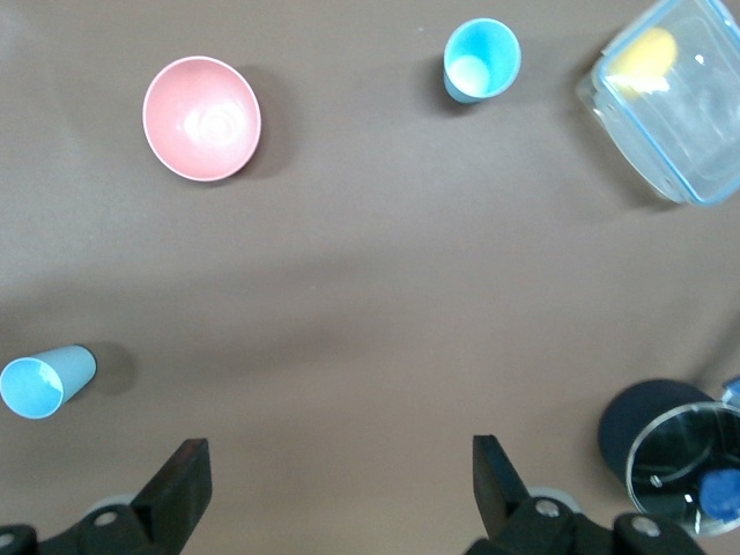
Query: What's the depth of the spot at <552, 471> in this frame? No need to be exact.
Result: 63cm
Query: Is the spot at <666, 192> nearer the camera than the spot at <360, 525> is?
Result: yes
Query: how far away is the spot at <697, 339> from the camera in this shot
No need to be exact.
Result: 59cm
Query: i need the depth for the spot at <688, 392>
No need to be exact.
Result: 56cm
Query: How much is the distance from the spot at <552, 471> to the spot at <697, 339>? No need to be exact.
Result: 26cm
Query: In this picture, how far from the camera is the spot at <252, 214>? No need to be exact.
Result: 57cm
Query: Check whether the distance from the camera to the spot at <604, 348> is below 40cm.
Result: no
